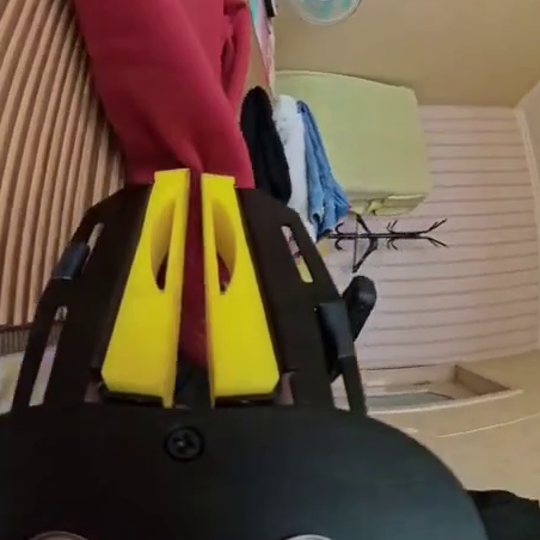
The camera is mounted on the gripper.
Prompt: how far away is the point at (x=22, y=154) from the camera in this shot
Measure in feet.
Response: ~0.3 feet

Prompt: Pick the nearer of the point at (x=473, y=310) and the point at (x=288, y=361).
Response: the point at (x=288, y=361)

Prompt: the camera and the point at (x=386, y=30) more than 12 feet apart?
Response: nope

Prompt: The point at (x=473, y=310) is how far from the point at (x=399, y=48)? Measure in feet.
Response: ~6.9 feet

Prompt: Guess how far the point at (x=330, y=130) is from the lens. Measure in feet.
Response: ~7.4 feet

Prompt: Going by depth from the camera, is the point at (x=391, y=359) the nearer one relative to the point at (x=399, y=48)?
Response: nope

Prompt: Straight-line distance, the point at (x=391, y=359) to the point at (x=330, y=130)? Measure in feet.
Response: ~6.0 feet

